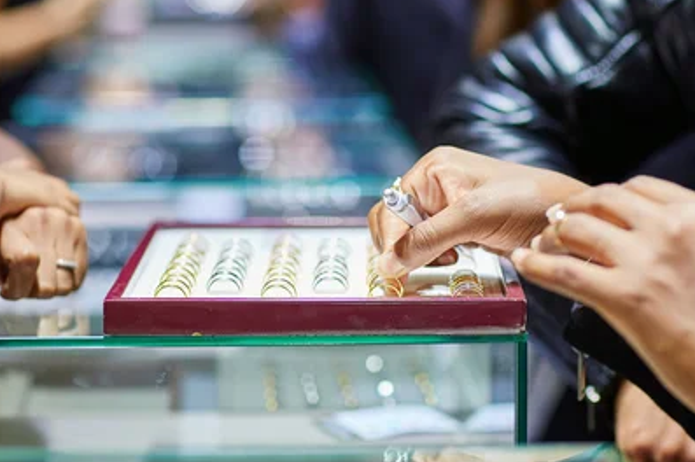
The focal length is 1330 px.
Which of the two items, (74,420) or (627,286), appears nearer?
(627,286)

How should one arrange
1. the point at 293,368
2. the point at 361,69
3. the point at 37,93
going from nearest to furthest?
1. the point at 293,368
2. the point at 37,93
3. the point at 361,69

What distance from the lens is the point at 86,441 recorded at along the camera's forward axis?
110cm

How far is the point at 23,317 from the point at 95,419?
0.51ft

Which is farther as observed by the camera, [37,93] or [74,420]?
[37,93]

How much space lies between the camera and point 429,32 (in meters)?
3.22

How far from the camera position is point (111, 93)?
2.94m

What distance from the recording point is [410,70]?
11.1 ft

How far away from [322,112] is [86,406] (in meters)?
1.72

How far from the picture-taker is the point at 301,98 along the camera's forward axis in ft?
9.92

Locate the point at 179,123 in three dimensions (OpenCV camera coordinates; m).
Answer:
(-0.33, -0.21, 2.60)

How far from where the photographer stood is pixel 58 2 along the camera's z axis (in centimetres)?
386

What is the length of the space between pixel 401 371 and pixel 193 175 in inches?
37.0

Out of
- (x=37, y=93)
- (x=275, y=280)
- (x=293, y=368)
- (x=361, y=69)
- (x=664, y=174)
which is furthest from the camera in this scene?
(x=361, y=69)

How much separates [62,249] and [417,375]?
1.20ft

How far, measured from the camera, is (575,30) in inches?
68.2

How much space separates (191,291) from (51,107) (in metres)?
1.84

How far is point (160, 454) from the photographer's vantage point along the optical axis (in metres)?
1.07

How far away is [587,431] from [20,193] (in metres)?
0.56

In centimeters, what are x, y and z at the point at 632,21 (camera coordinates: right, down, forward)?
(36, -26, 167)

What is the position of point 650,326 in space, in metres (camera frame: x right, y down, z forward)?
(0.18, 0.06, 0.79)

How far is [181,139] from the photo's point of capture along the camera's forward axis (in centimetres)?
247
